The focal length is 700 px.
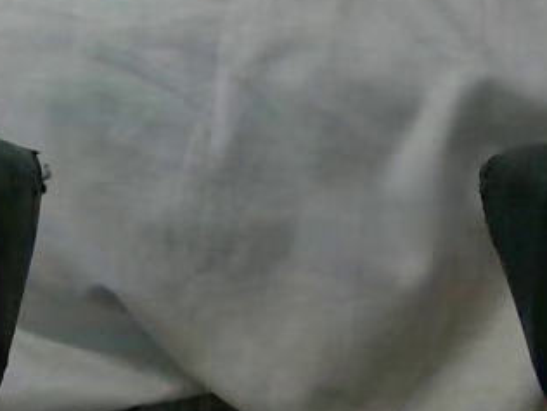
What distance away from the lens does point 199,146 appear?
0.20 m

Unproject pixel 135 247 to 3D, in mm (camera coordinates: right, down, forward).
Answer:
(-40, 12, 201)

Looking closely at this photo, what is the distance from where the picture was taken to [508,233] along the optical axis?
103mm

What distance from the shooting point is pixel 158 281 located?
205mm

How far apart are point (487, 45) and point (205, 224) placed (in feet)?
0.31

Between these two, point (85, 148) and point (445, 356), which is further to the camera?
point (445, 356)

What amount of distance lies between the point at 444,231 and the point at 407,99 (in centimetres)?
4.0

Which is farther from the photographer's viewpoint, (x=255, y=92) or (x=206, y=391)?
(x=206, y=391)

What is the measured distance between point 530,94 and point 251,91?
7.7cm

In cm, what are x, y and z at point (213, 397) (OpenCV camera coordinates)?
(-2.0, 6.1, 23.2)

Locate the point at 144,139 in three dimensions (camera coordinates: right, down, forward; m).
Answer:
(-0.037, -0.019, 0.196)

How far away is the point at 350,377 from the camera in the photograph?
21.9 cm

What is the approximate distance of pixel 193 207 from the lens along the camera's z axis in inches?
7.88

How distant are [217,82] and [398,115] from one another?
52 millimetres

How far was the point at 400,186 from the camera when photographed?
204 mm

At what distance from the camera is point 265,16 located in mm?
196

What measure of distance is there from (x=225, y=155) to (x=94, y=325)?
0.07 m

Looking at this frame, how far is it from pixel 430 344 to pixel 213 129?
91 millimetres

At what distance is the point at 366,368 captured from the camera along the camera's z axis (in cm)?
21.9

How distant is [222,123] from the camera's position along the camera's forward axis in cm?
19.7
